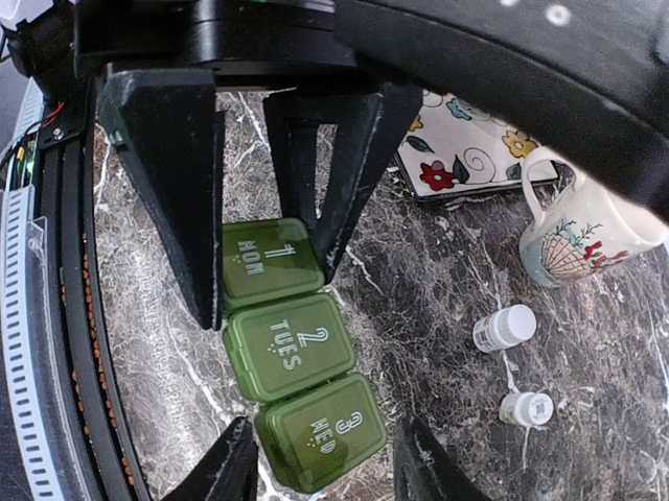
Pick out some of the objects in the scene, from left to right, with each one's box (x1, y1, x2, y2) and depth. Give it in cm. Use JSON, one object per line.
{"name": "floral tray", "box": [397, 91, 558, 201], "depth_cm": 36.8}
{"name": "small white bottle", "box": [472, 305, 536, 353], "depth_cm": 24.5}
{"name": "small white bottle", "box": [500, 392, 554, 427], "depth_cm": 23.3}
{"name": "white mug", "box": [520, 147, 669, 287], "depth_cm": 23.1}

